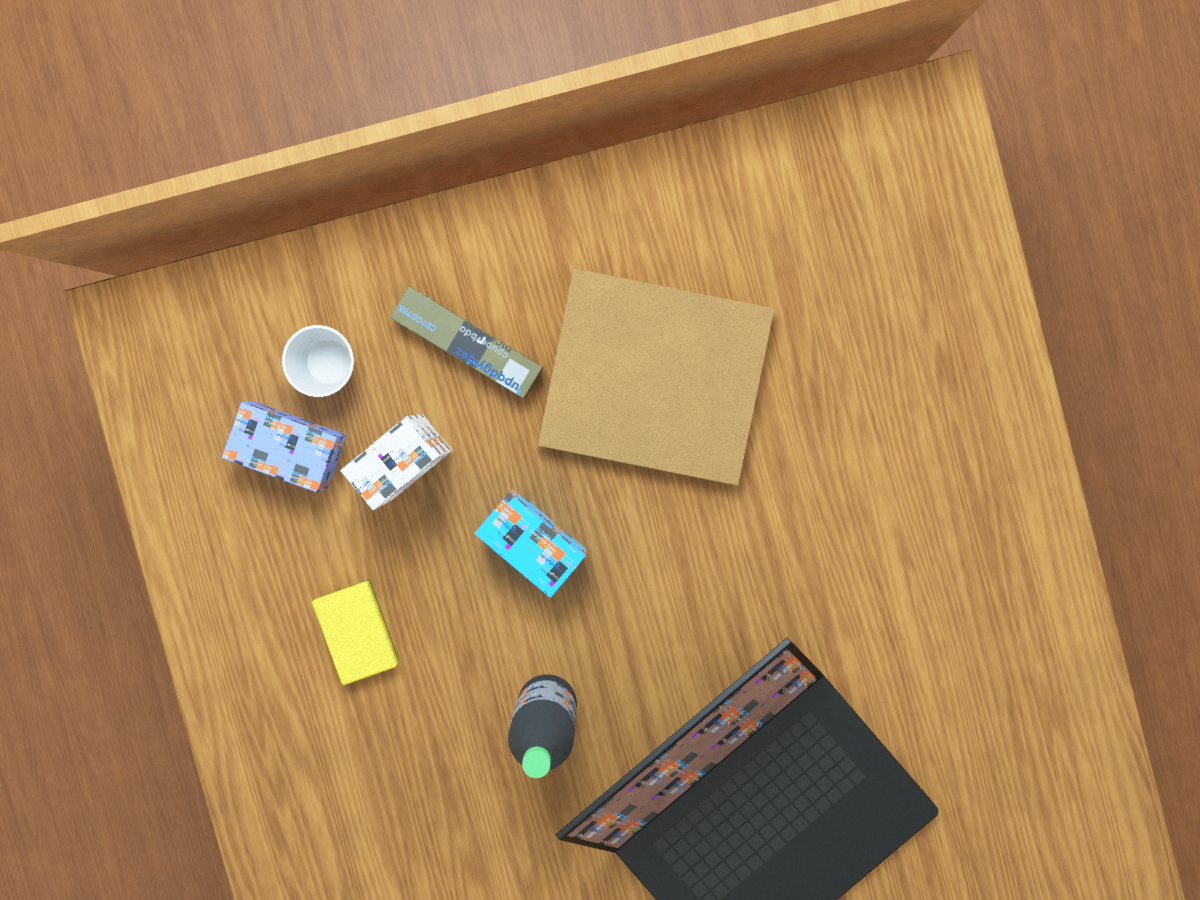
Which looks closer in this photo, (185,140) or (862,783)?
(862,783)

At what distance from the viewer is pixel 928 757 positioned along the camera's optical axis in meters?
1.88

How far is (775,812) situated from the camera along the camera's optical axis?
1872mm

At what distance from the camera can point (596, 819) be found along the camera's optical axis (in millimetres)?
1714

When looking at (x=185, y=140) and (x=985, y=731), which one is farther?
(x=185, y=140)

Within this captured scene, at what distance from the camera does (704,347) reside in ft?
6.00

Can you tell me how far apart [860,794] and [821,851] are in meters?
0.09

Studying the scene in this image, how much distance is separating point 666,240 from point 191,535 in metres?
0.71

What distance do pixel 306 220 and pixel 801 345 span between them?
2.389ft

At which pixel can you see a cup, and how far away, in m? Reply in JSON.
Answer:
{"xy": [317, 361], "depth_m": 1.858}

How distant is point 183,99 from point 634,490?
3.962 ft

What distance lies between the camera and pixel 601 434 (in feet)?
6.02

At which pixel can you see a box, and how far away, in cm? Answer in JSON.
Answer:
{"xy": [396, 460], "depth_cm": 171.3}

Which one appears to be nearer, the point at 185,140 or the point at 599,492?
the point at 599,492

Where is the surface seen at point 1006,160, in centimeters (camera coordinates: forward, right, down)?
(253.7, 70.1, -49.9)

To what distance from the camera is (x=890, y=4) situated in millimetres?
1657

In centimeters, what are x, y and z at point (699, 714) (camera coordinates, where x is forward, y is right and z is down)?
(167.9, 11.4, 30.2)

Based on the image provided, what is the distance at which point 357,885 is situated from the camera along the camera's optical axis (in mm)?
1892

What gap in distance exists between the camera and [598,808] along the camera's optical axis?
1.69 metres
